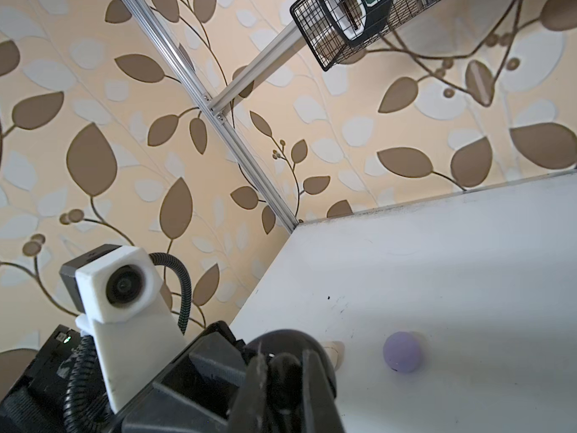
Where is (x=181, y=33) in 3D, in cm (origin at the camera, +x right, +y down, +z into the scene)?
(-27.8, -44.6, 72.3)

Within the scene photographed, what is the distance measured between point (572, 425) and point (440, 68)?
459 millimetres

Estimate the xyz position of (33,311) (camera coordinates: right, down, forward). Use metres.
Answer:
(-0.482, 0.167, 0.528)

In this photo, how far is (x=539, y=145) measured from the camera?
0.471m

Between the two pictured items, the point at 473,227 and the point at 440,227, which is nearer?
the point at 473,227

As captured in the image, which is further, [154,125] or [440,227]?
[154,125]

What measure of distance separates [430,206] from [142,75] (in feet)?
2.473

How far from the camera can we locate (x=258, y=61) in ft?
2.025

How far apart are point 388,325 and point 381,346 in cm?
3.3

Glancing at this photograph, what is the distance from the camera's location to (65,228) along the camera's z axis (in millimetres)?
575

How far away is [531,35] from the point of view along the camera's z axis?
15.60 inches

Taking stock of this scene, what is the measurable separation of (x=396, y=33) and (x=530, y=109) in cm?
23.9

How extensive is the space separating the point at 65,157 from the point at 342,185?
2.090 feet

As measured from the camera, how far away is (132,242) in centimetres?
65.4

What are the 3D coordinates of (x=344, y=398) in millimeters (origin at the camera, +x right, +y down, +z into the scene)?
(77, 232, 394)

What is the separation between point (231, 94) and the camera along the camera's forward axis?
28.66 inches

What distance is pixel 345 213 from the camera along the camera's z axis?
0.808 meters

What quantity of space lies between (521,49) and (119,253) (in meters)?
0.555

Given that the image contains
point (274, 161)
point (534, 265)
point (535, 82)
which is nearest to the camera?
point (534, 265)

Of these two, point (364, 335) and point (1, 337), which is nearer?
point (364, 335)

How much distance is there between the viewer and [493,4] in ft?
1.297

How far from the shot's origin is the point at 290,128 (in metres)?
0.721

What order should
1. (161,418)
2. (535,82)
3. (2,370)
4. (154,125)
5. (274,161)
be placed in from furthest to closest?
(274,161), (154,125), (2,370), (535,82), (161,418)
